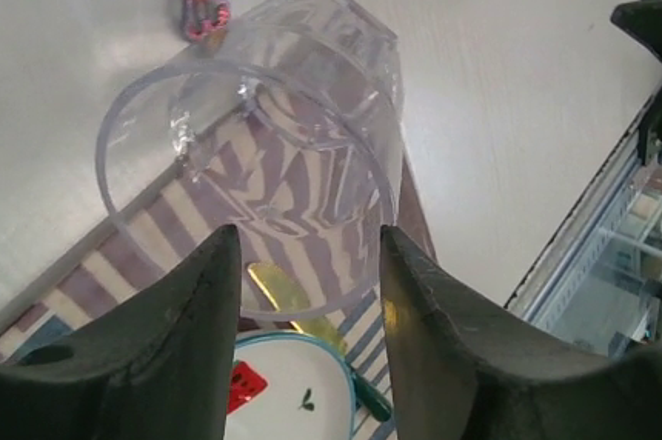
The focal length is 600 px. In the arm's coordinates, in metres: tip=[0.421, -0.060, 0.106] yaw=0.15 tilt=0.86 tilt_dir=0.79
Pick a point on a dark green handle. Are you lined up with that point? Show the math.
Dark green handle: at (371, 399)
Going straight down, the gripper lands at: (132, 143)
Gap right in the picture: about 0.136 m
Gap up in the picture: about -0.211 m
Picture right, in the arm's axes = (cos(yaw), sin(yaw)) = (cos(0.15), sin(0.15)) = (0.989, 0.149)
Picture up, in the arm's axes = (-sin(yaw), cos(yaw)) = (-0.149, 0.989)
Move = gap right * picture right + gap up * picture up = 0.136 * (0.989, 0.149) + (-0.211) * (-0.149, 0.989) = (0.166, -0.188) m
New position = tip + move = (0.421, -0.060) + (0.166, -0.188) = (0.587, -0.248) m
Length of the move = sqrt(0.166^2 + (-0.188)^2) = 0.251 m
Lined up (within 0.02 m)? 0.251 >= 0.02, so no
